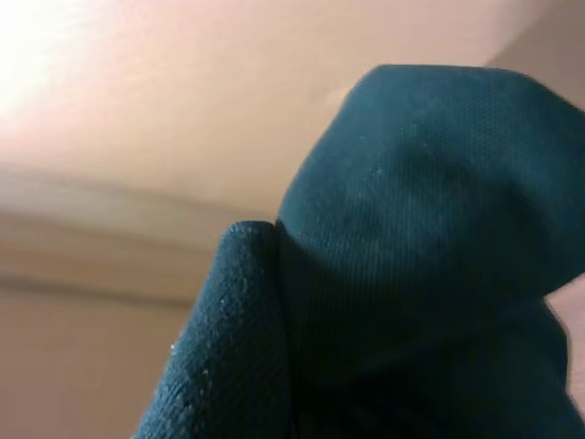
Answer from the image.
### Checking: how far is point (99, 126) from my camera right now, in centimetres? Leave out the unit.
31.1

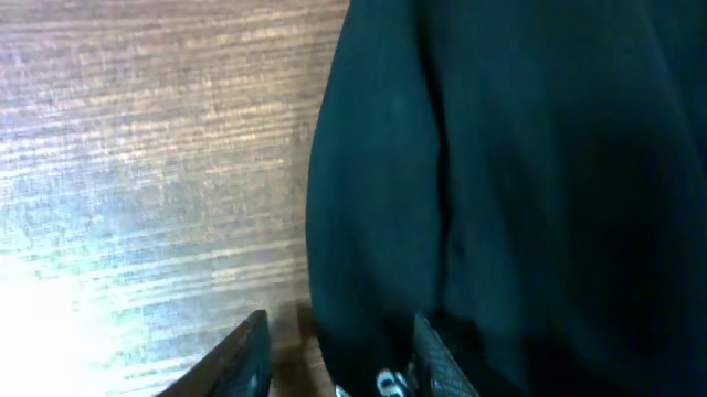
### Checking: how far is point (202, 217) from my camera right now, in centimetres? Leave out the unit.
10.8

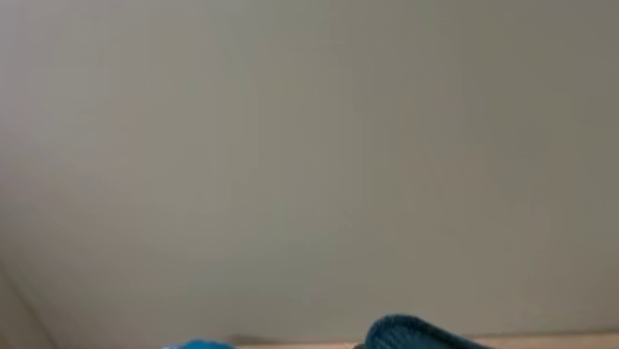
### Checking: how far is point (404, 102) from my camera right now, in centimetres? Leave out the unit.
54.6

